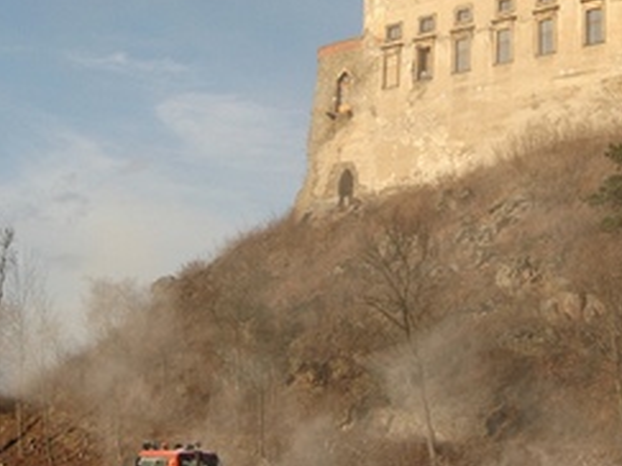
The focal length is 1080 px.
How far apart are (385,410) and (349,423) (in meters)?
1.41

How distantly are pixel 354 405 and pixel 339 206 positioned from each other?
19.8 meters

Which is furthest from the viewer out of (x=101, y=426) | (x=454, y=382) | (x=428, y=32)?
(x=428, y=32)

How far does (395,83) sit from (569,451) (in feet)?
93.9

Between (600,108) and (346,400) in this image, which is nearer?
(346,400)

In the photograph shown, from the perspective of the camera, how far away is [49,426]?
168ft

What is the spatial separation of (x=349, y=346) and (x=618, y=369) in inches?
467

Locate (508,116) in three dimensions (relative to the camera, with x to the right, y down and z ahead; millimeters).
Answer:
(9564, -5632, 51805)

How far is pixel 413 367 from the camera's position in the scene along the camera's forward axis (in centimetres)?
3723

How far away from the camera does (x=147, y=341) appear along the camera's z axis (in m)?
49.6

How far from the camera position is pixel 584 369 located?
35117mm

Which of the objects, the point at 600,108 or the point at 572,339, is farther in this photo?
the point at 600,108

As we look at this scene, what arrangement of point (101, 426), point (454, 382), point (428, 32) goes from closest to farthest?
point (454, 382)
point (101, 426)
point (428, 32)

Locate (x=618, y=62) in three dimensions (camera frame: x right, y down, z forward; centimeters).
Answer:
(1410, -778, 4853)

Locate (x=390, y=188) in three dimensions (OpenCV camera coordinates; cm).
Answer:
(409, -230, 5537)

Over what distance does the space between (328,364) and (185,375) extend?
767 cm

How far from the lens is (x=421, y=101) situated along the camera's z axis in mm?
55382

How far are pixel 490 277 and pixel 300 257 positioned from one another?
1258 centimetres

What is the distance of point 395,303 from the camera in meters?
40.1

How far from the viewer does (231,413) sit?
137 feet

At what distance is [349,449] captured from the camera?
36229mm

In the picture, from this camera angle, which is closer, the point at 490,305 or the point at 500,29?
the point at 490,305

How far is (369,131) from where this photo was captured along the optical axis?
57179mm
